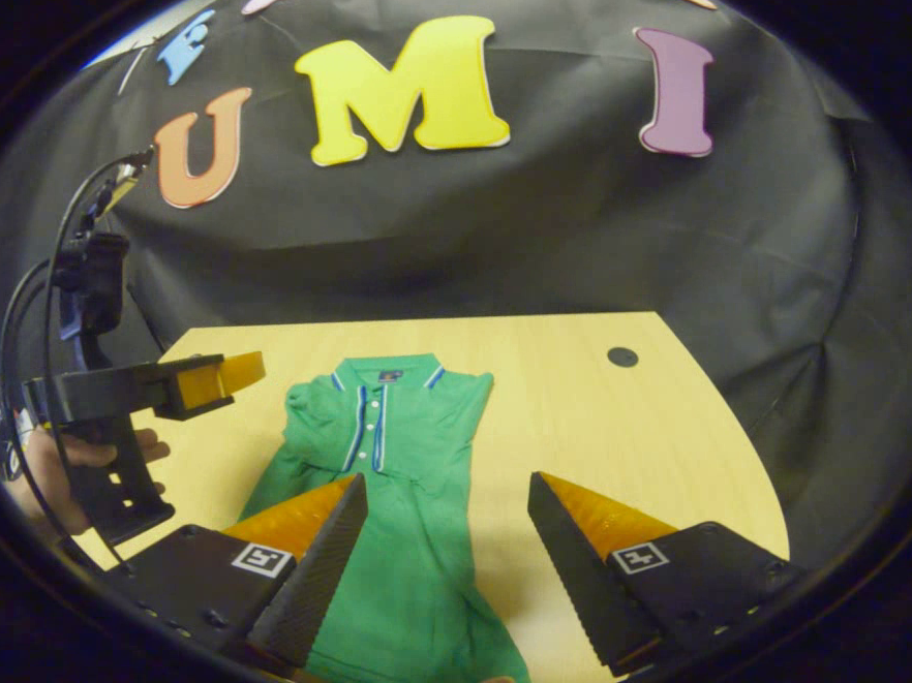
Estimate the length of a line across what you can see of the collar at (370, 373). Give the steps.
Physical size ≈ 17.8 cm
Edge pixels: (330, 375), (442, 370)
Size in pixels = sqrt((442 - 330)^2 + (375 - 370)^2) = 112 px
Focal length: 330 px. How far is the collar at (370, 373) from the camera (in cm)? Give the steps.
Depth = focal length * physical size / size in pixels = 330 * 17.8 / 112 = 52.4 cm
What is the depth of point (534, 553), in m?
0.256
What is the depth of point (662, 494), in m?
0.284
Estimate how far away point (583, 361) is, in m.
0.501
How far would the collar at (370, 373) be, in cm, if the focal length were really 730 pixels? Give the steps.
Depth = focal length * physical size / size in pixels = 730 * 17.8 / 112 = 116.0 cm
